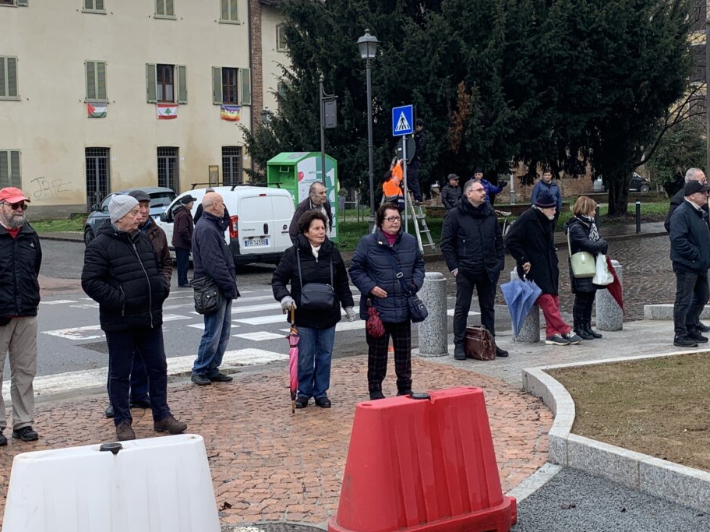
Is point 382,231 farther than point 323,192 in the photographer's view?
No

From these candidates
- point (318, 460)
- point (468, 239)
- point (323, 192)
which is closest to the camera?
point (318, 460)

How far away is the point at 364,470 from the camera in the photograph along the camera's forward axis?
516cm

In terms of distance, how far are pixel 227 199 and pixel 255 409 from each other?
42.2 ft

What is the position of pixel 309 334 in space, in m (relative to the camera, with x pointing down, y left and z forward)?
(0.55, 0.37, 8.94)

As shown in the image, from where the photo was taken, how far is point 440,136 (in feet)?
88.5

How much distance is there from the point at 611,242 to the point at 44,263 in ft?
44.2

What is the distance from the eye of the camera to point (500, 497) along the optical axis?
222 inches

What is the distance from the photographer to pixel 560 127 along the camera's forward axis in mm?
27752

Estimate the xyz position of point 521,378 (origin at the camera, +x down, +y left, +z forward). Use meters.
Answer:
(1.00, -1.48, 10.07)

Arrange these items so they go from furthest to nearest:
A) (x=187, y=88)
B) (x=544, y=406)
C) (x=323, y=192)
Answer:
(x=187, y=88) → (x=323, y=192) → (x=544, y=406)

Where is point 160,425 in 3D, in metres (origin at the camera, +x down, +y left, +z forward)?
(1.17, 1.43, 8.07)

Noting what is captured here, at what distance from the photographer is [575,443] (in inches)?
271

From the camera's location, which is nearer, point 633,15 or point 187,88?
point 633,15

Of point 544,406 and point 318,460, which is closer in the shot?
point 318,460

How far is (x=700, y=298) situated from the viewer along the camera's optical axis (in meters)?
11.2

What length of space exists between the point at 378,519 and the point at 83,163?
38.9m

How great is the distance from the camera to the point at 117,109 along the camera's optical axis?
4296 centimetres

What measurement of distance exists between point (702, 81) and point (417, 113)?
1391 centimetres

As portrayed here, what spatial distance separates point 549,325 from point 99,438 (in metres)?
5.79

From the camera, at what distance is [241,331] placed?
13.8 meters

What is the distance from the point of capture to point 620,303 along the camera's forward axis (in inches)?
515

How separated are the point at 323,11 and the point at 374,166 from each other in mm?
4602
